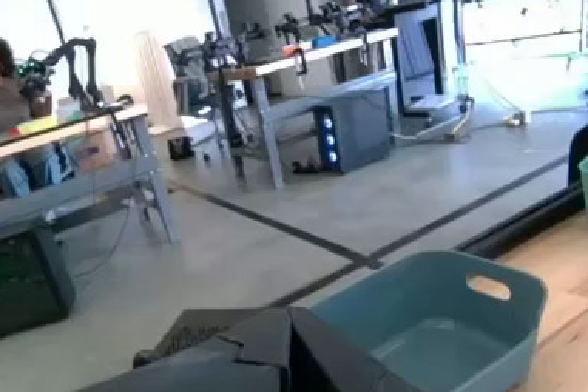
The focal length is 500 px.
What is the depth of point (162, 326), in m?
2.196
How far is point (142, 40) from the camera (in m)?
4.791
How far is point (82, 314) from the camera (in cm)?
248.8
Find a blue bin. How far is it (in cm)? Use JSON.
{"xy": [449, 337], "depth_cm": 36.2}
